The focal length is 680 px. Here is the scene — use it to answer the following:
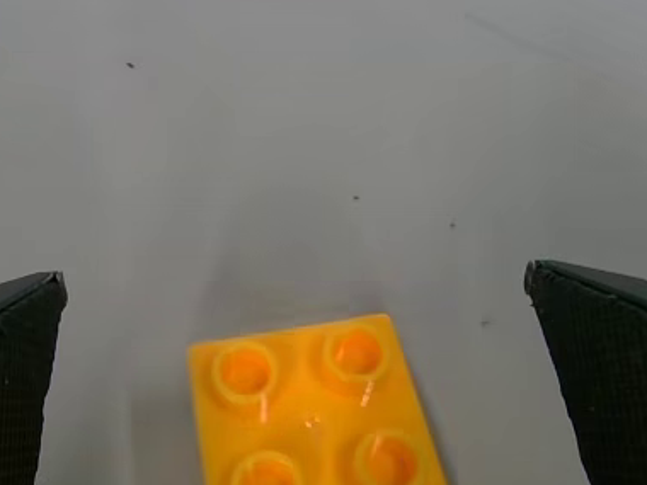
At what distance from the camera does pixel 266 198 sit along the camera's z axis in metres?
0.179

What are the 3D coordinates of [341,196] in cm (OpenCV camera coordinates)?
(0.4, -1.2, 18.1)

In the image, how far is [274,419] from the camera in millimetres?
111

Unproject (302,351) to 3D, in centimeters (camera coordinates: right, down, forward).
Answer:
(-0.4, 1.9, 11.9)

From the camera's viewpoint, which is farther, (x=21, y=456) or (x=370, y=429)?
(x=370, y=429)

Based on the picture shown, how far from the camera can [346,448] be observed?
111 millimetres

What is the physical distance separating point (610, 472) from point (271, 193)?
11.5 cm

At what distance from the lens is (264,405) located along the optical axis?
11.2 centimetres

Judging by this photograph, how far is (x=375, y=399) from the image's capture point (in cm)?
11.6

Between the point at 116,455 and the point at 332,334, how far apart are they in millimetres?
50

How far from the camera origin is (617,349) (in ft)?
0.271

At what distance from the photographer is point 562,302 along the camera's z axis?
9.6 cm

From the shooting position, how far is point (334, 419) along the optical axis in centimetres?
11.3

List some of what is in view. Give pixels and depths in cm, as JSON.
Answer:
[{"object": "yellow cube", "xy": [320, 448], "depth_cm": 11.0}]

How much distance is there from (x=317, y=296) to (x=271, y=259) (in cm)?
1.6

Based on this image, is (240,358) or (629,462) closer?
(629,462)
